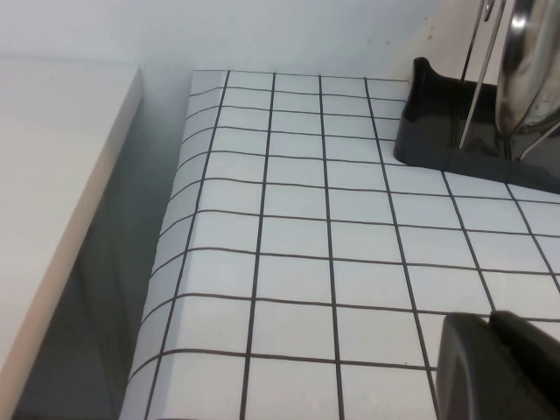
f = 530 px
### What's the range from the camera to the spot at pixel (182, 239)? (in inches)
The depth is 15.1 inches.

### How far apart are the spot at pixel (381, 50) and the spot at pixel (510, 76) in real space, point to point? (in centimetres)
About 18.6 centimetres, straight-line.

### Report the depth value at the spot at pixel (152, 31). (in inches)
About 22.1 inches.

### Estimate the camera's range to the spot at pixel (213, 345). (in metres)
Roughly 0.310 metres from the viewpoint.

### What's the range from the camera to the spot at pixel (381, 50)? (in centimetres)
The depth is 57.7 centimetres.

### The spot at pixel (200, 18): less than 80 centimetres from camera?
Yes

